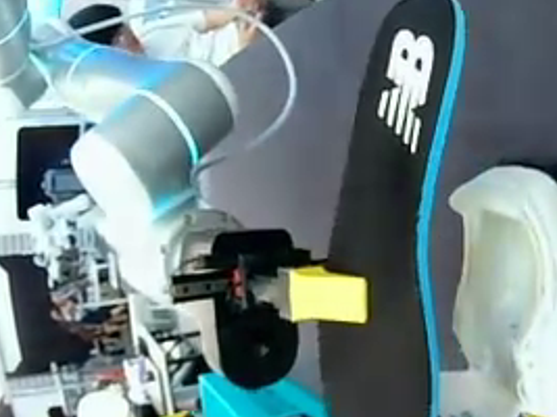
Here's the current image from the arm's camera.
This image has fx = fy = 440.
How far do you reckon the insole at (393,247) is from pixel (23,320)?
About 628 centimetres.
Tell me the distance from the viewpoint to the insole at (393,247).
About 18 centimetres.
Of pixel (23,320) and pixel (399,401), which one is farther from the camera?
Pixel (23,320).
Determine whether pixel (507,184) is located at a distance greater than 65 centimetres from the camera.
No.
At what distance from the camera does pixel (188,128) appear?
About 40 centimetres.
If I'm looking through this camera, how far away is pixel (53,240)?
About 295 centimetres.
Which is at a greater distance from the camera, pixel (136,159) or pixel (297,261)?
Pixel (136,159).
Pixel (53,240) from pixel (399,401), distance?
About 327 centimetres.
